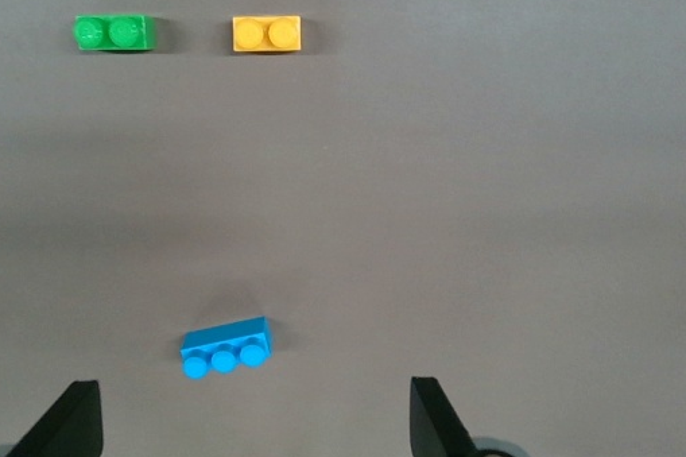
> whats the distance gripper tips -> the green two-stud brick near (96, 30)
Report lengths in mm.
397
> How far left or right of the fingertips is the yellow block near (255, 33), in mm?
23 to the left
> Along the approach direction, how far must the gripper still advance to reach the yellow block near (255, 33), in mm?
327
